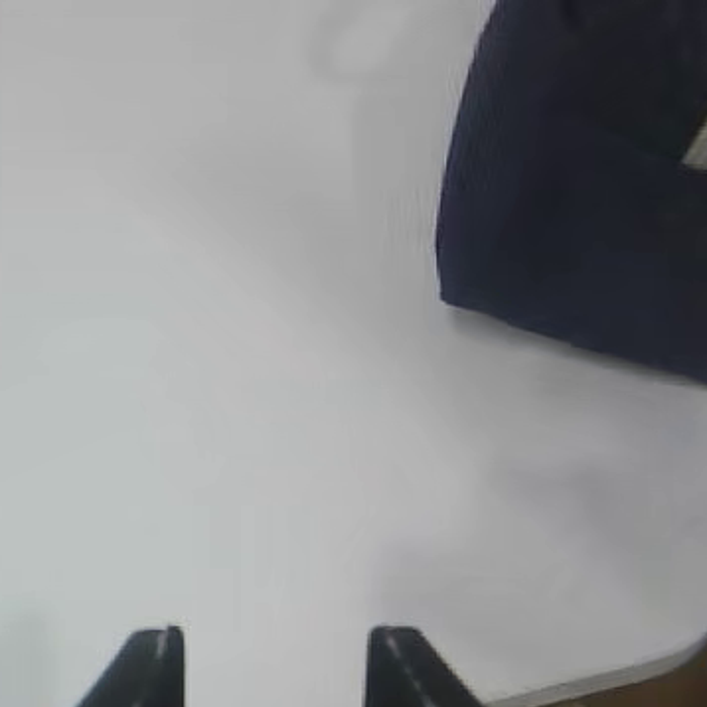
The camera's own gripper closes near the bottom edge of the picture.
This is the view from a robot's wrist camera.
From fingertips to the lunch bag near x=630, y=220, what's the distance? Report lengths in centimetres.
33 cm.

